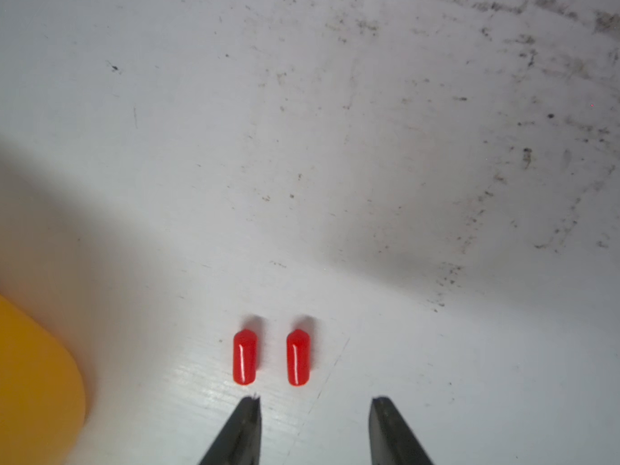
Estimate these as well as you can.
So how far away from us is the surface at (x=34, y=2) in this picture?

Roughly 146 millimeters.

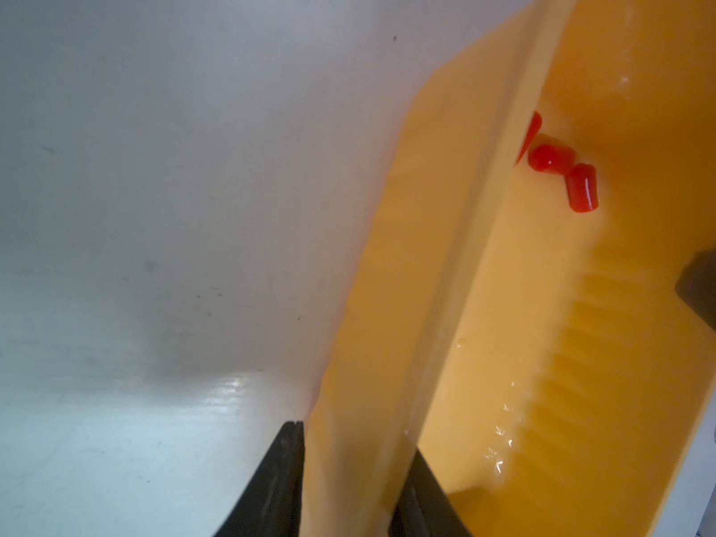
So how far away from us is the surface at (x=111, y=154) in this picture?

Roughly 81 millimeters.

